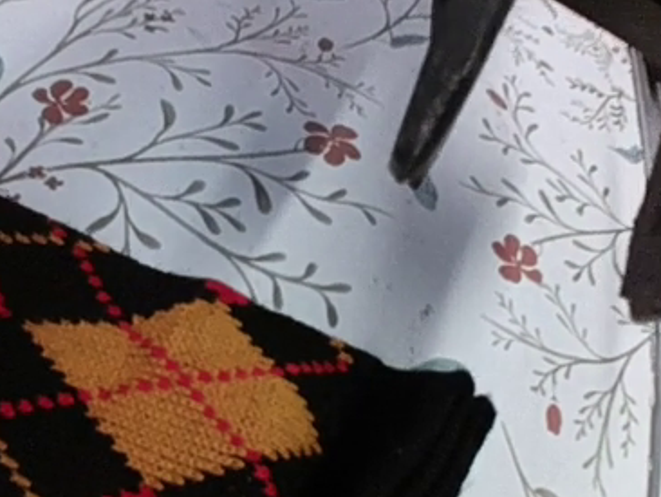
In this picture, how far from the camera is point (x=497, y=286)? -> Close to 0.16m.
Guess how far point (x=322, y=259) is from the lens. -> 0.14m or so.
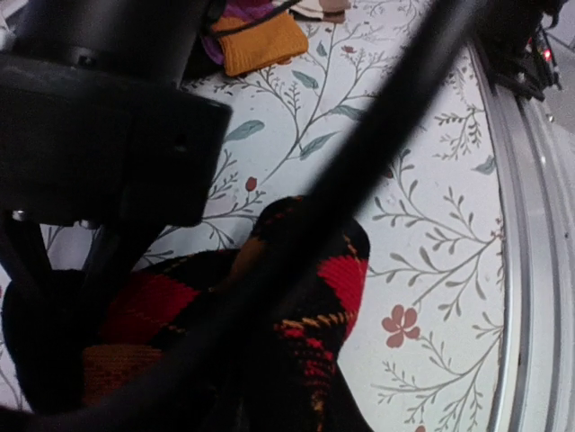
In this picture, how far from the camera is point (x=197, y=22)? -> Close to 0.07m.
Guess how far point (x=517, y=19) is from the lens. -> 0.20m or so.
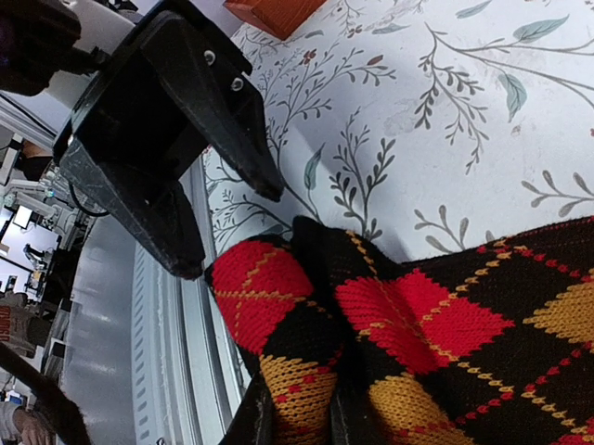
In this picture, how far from the camera is point (x=220, y=346)? -> Close to 0.15m.
Guess how far point (x=140, y=56) is from the lens. -> 0.10m or so.
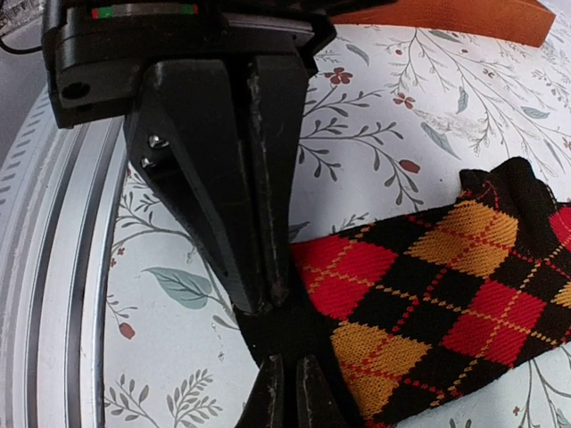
In this picture, how far from the camera is point (x=134, y=210)? -> Close to 0.14m.
Guess how far point (x=298, y=301) is from the lens. -> 0.11m or so.
